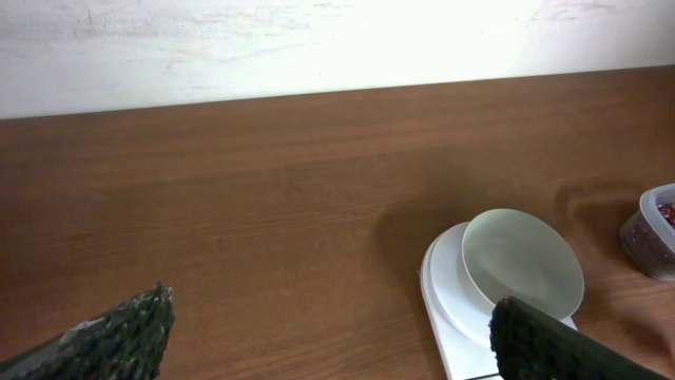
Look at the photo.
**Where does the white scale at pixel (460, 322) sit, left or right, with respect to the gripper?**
Right.

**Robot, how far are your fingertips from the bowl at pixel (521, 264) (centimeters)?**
35.7 cm.

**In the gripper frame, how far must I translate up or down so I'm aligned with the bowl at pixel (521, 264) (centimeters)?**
Down 17.0 cm.

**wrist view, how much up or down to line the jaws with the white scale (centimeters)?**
Down 20.0 cm.

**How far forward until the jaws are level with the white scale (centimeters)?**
18.1 cm.

